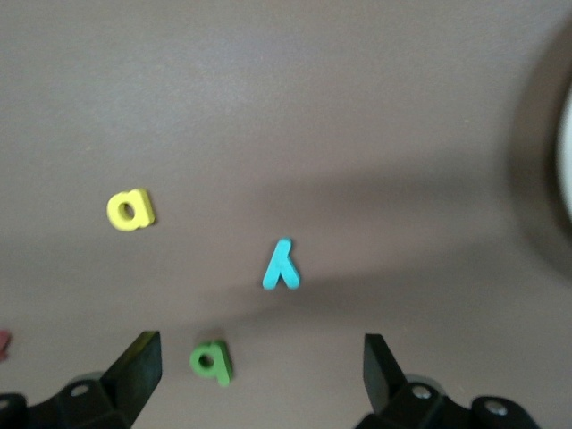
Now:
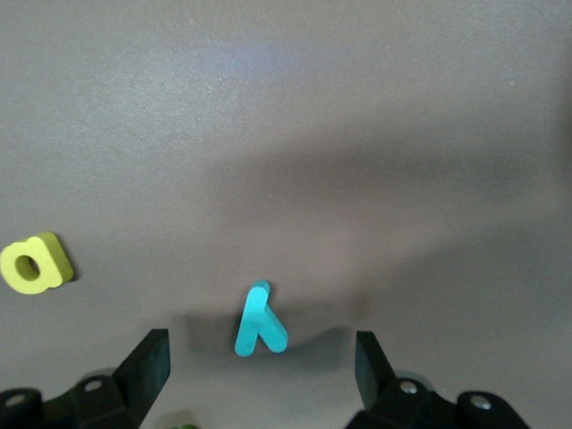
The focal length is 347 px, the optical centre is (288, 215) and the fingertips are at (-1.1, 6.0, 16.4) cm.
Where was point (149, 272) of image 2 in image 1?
[208, 224]
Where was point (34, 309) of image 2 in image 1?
[125, 242]
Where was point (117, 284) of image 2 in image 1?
[184, 230]
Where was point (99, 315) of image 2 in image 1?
[169, 251]
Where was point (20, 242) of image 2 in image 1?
[124, 193]
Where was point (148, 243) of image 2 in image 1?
[210, 205]
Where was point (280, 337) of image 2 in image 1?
[295, 278]
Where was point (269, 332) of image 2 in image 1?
[288, 273]
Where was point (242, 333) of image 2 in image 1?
[269, 272]
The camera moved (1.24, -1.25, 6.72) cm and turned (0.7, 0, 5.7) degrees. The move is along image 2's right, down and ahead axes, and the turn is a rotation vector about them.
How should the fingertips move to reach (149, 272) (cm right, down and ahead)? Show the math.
In image 1: (208, 224)
Lens distortion: small
Corrected for the turn = (208, 224) rotated by (-0.7, 0, -5.7) degrees = (209, 236)
Shift in x = 209 - 149 = 60 px
Pixels from centre = 209 - 288 = -79 px
Depth = (focal length × move right - pixels from centre × move ahead) / shift = (347 × 1.24 - (-79) × 6.72) / 60 = (430.28 - (-530.88)) / 60 = 961.16 / 60 = 16.0 cm
Right of the camera = (x - centre x) × depth / focal length = (149 - 288) × 16.0 / 347 = -6.4 cm
Down from the camera = (y - centre y) × depth / focal length = (272 - 215) × 16.0 / 347 = 2.6 cm
Offset = (right, down, depth) - fingertips = (-6.4, 2.6, 16.0) - (-1.1, 6.0, 16.4) = (-5.3, -3.4, -0.4) cm
If I closed now, would that point be between the fingertips? no
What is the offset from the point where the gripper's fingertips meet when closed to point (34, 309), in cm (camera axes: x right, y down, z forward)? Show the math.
In image 1: (125, 242)
Lens distortion: small
Corrected for the turn = (125, 242) rotated by (-0.7, 0, -5.7) degrees = (128, 262)
Shift in x = 128 - 34 = 94 px
Pixels from centre = 128 - 288 = -160 px
Depth = (focal length × move right - pixels from centre × move ahead) / shift = (347 × 1.24 - (-160) × 6.72) / 94 = (430.28 - (-1075.2)) / 94 = 1505.48 / 94 = 16.0 cm
Right of the camera = (x - centre x) × depth / focal length = (34 - 288) × 16.0 / 347 = -11.7 cm
Down from the camera = (y - centre y) × depth / focal length = (309 - 215) × 16.0 / 347 = 4.3 cm
Offset = (right, down, depth) - fingertips = (-11.7, 4.3, 16.0) - (-1.1, 6.0, 16.4) = (-10.6, -1.7, -0.4) cm
If I closed now, would that point be between the fingertips? no
